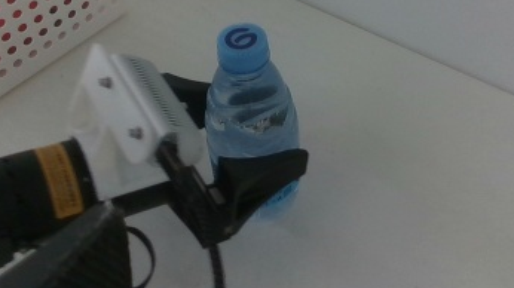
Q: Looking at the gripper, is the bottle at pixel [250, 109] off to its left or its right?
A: Easy: left.
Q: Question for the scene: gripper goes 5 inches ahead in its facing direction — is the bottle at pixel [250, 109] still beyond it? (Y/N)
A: Y
